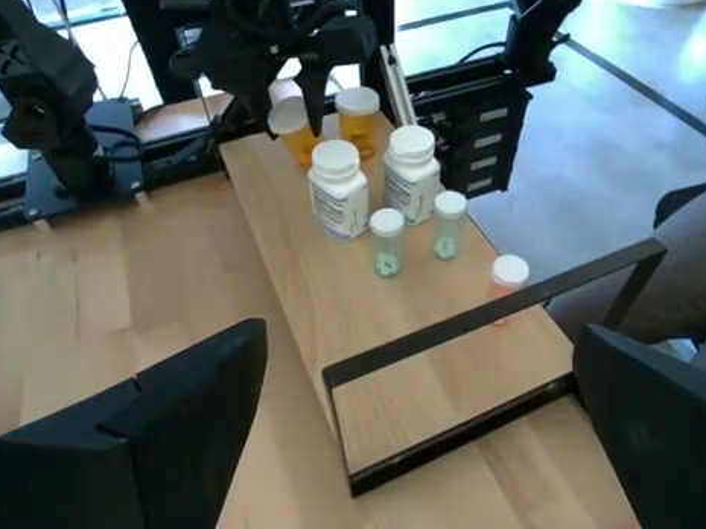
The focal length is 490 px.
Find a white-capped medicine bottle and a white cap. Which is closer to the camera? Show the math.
White-capped medicine bottle: at (388, 218), depth: about 39.4 cm
White cap: at (358, 101), depth: about 50.3 cm
Comparison: 39.4 < 50.3
Closer to the camera: white-capped medicine bottle
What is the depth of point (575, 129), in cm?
198.3
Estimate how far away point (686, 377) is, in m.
0.078
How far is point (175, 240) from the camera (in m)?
0.529
